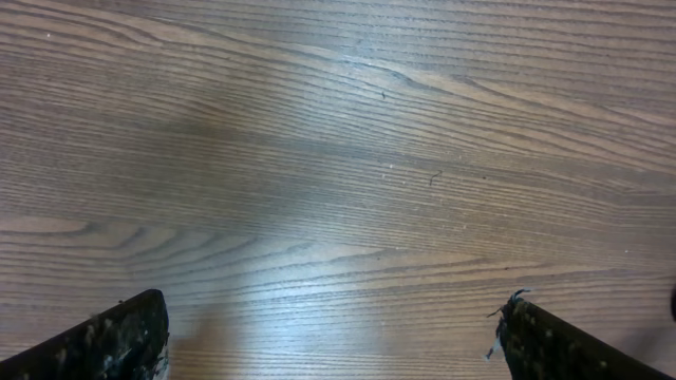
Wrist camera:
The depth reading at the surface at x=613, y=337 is 402 millimetres.
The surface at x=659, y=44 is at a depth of 309 millimetres.
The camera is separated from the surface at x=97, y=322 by 72 millimetres.
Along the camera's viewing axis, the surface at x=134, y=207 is 282 millimetres out.
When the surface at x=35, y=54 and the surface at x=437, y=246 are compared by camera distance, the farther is the surface at x=437, y=246.
